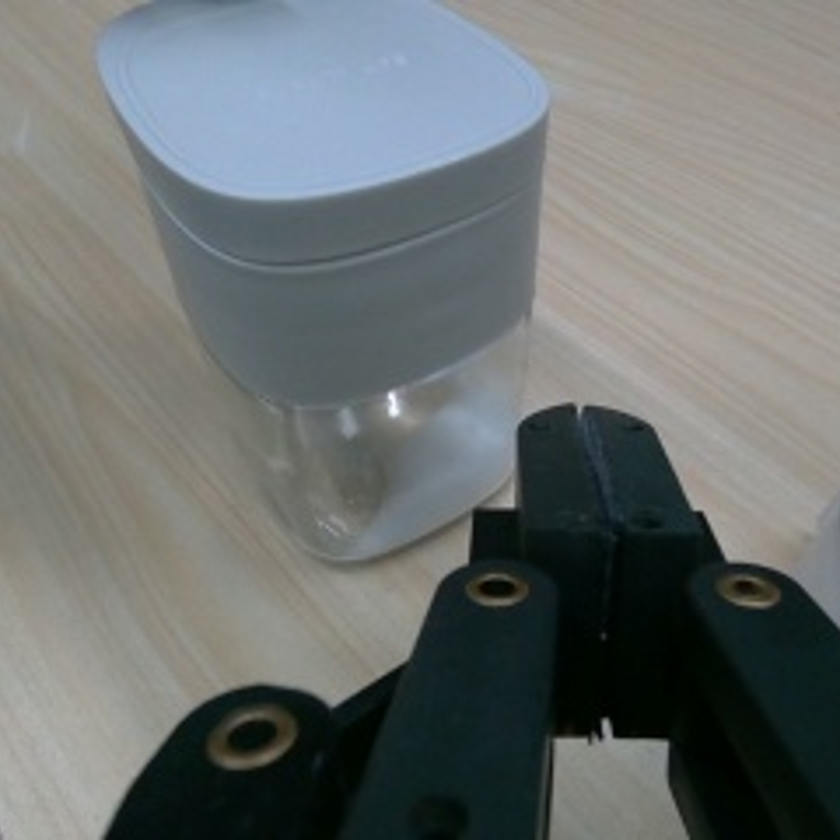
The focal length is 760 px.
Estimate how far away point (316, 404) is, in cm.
15.0
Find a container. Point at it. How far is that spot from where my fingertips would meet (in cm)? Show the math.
Where the fingertips would meet: pixel (573, 463), depth ≈ 11.2 cm
Container: pixel (330, 120), depth ≈ 13.2 cm
Ahead = object depth - fingertip depth = 13.2 - 11.2 = 2.0 cm
Right of the fingertips ≈ -4.0 cm
Down from the fingertips ≈ -5.8 cm
Total distance = √(ahead² + right² + down²) = √(2.0² + (-4.0)² + (-5.8)²) = 7.3 cm
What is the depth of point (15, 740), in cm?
17.1
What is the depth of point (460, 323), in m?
0.153
